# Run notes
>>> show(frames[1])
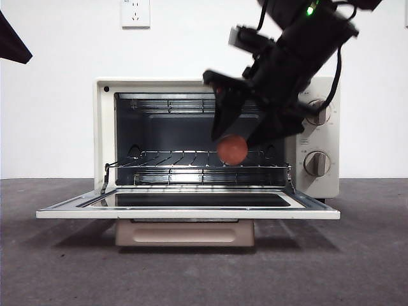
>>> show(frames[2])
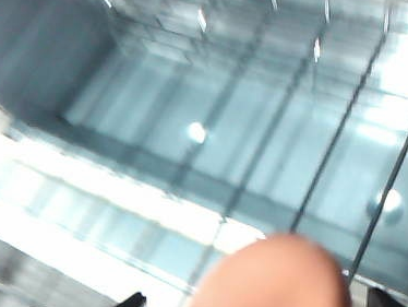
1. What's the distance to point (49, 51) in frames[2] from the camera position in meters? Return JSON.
{"estimate_m": 0.277}
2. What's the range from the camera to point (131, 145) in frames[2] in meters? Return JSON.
{"estimate_m": 0.272}
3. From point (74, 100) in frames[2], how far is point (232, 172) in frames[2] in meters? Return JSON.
{"estimate_m": 0.104}
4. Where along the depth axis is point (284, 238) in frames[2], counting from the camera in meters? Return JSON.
{"estimate_m": 0.126}
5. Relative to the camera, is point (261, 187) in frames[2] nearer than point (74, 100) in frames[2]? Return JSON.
{"estimate": true}
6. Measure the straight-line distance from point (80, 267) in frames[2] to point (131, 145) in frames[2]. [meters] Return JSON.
{"estimate_m": 0.070}
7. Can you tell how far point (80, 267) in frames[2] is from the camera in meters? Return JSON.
{"estimate_m": 0.260}
